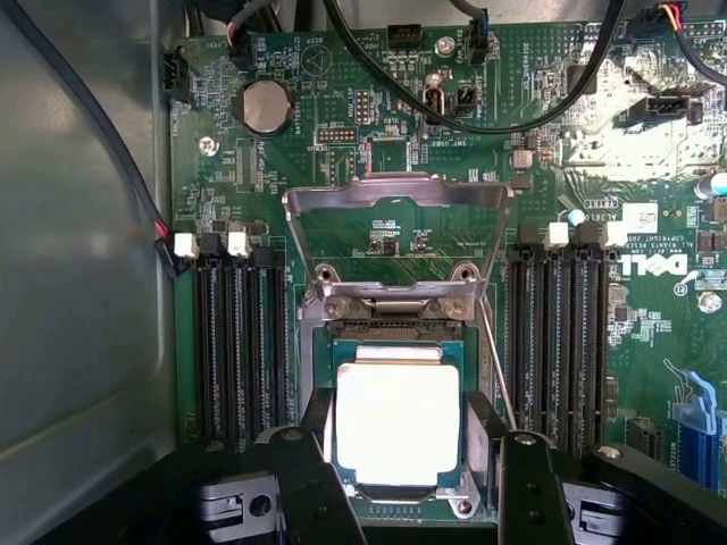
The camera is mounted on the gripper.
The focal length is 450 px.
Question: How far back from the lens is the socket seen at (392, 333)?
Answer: 17 centimeters

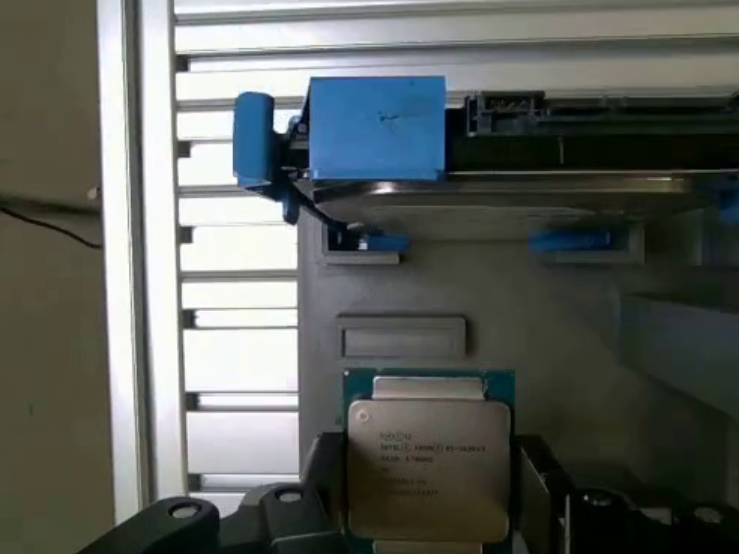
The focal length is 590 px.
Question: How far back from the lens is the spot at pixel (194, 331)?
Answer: 28 centimeters

